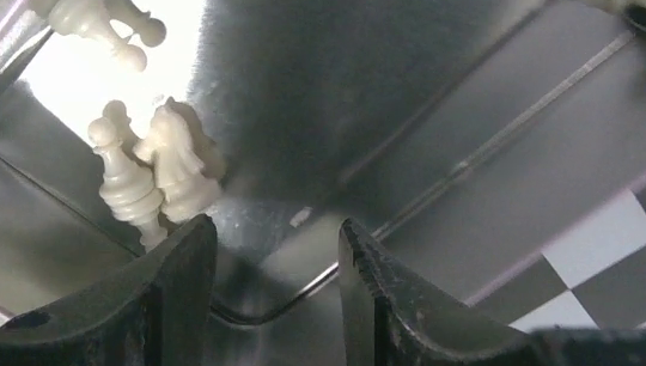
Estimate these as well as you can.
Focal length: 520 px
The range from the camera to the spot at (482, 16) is 14.2 centimetres.
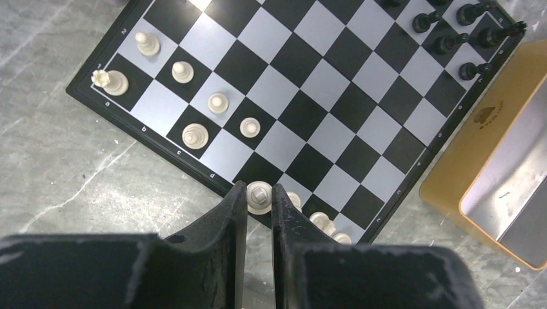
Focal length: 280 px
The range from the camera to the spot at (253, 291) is 26.0 centimetres.
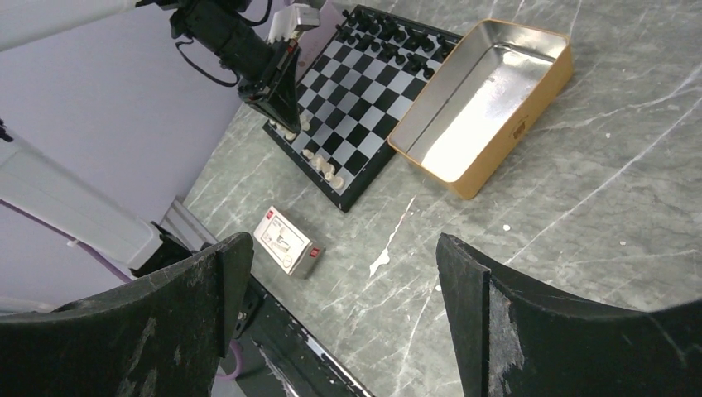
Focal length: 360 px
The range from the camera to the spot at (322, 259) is 48.9 centimetres.
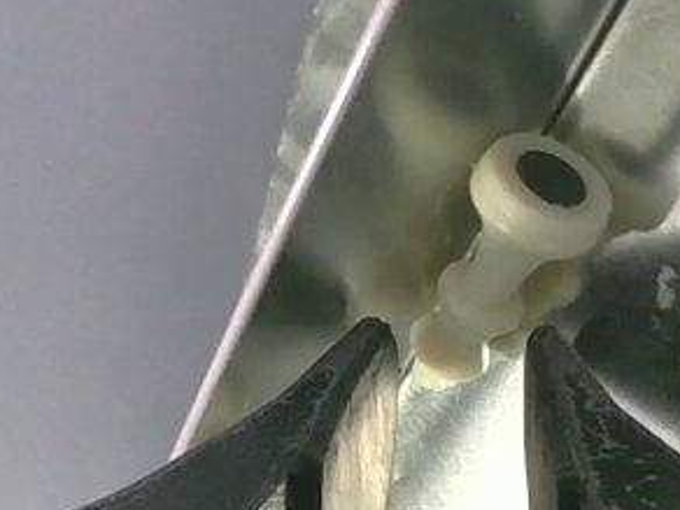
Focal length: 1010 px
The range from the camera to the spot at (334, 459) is 9.8 centimetres.
